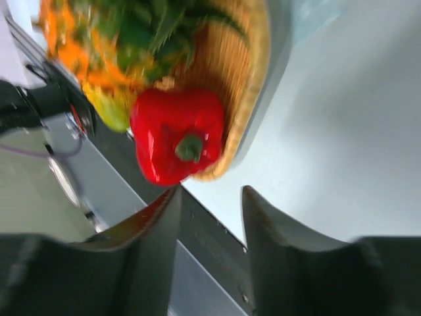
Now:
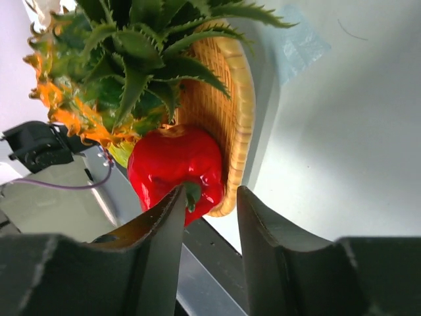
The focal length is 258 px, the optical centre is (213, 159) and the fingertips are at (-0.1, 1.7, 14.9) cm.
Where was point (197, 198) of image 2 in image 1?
[199, 152]
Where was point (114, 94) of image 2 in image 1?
[133, 32]
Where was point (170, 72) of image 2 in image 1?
[196, 13]
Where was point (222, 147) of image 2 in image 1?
[224, 107]
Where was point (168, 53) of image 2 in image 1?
out of view
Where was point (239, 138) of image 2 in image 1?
[247, 95]
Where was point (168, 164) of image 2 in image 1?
[176, 114]
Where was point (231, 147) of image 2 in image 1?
[236, 105]
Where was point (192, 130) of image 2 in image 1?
[194, 89]
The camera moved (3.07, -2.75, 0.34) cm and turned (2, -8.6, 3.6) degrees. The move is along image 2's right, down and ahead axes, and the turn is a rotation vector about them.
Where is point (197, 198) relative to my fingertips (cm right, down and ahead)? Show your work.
Match in image 1: (199, 152)
Lens distortion: small
With the camera's turn undone = (199, 152) rotated by (-2, 8.6, -3.6) degrees = (238, 161)
Disparity in x = 238 − 197 = 41 px
Pixels from centre = 238 − 213 = 25 px
Depth = (focal length × move right − pixels from centre × move ahead) / disparity = (258 × 3.07 − 25 × 0.34) / 41 = (792.06 − 8.5) / 41 = 783.56 / 41 = 19.1 cm
Right of the camera = (x − centre x) × depth / focal length = (197 − 213) × 19.1 / 258 = -1.2 cm
Down from the camera = (y − centre y) × depth / focal length = (198 − 159) × 19.1 / 258 = 2.9 cm
Offset = (right, down, depth) − fingertips = (-1.2, 2.9, 19.1) − (-0.1, 1.7, 14.9) = (-1.1, 1.2, 4.2) cm
Between the fingers? no
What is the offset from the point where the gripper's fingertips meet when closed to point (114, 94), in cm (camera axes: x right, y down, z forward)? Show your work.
Match in image 1: (133, 32)
Lens distortion: small
With the camera's turn undone = (133, 32) rotated by (-2, 8.6, -3.6) degrees = (168, 51)
Disparity in x = 168 − 114 = 54 px
Pixels from centre = 168 − 213 = -45 px
Depth = (focal length × move right − pixels from centre × move ahead) / disparity = (258 × 3.07 − (-45) × 0.34) / 54 = (792.06 − (-15.3)) / 54 = 807.36 / 54 = 15.0 cm
Right of the camera = (x − centre x) × depth / focal length = (114 − 213) × 15.0 / 258 = -5.8 cm
Down from the camera = (y − centre y) × depth / focal length = (94 − 159) × 15.0 / 258 = -3.8 cm
Offset = (right, down, depth) − fingertips = (-5.8, -3.8, 15.0) − (-0.1, 1.7, 14.9) = (-5.7, -5.5, 0.1) cm
Between the fingers? no
